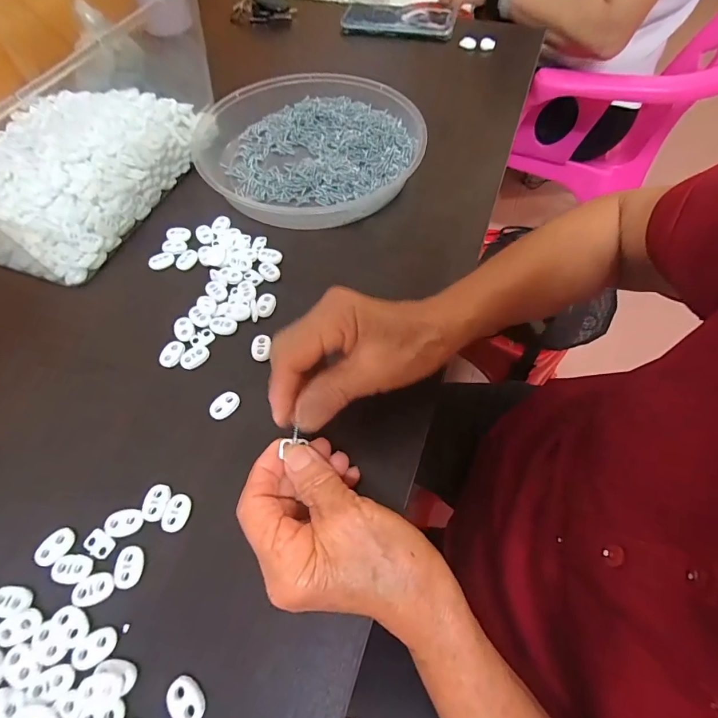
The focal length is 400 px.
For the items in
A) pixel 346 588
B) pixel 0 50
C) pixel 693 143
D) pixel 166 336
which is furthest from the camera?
pixel 693 143

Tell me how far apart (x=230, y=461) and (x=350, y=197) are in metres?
0.277

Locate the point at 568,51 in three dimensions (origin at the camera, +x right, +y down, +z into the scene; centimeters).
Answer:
(38.4, -56.4, 72.4)

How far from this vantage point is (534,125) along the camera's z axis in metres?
0.854

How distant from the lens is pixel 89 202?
1.203ft

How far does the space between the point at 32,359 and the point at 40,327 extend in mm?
31

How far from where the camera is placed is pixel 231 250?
37.4 centimetres

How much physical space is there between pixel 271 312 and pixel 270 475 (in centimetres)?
15.8

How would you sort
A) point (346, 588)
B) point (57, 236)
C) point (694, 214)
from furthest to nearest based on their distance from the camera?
point (57, 236), point (694, 214), point (346, 588)

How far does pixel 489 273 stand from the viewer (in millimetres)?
280

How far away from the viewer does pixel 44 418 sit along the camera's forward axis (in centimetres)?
31.4

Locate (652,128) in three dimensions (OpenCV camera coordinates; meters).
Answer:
(0.649, -0.511, 0.875)

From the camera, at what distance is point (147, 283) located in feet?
1.200

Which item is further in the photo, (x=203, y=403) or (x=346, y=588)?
(x=203, y=403)

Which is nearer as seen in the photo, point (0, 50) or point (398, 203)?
point (398, 203)

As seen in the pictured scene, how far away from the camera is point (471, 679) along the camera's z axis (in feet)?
0.622

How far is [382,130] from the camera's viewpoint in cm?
43.5

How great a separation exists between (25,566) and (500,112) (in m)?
0.677

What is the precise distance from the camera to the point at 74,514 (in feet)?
0.875

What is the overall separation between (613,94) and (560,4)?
181mm

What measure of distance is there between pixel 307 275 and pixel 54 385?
0.224 metres

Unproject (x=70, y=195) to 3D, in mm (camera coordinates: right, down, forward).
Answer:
(-268, -152, 375)

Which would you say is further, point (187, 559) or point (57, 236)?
point (57, 236)
